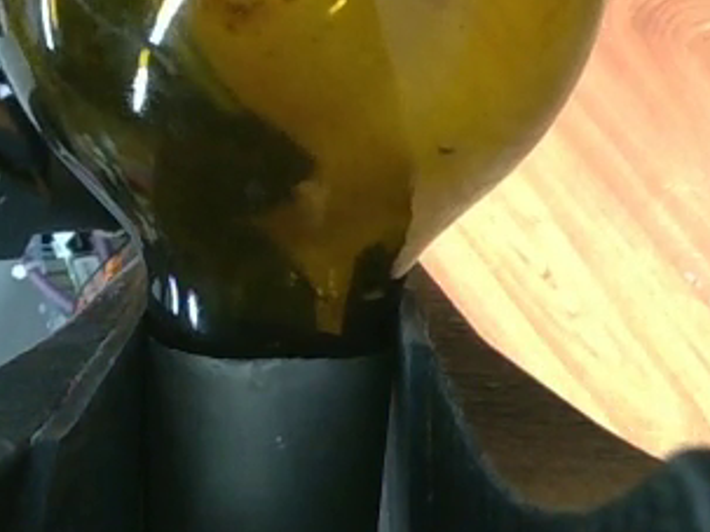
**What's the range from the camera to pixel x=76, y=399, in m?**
0.092 m.

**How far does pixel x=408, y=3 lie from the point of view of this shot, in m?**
0.091 m.

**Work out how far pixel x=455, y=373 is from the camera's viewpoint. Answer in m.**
0.098 m.

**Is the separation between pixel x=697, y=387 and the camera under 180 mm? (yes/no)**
No.

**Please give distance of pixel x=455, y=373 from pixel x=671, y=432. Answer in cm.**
23.7 cm.

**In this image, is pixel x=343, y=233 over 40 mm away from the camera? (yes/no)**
Yes.

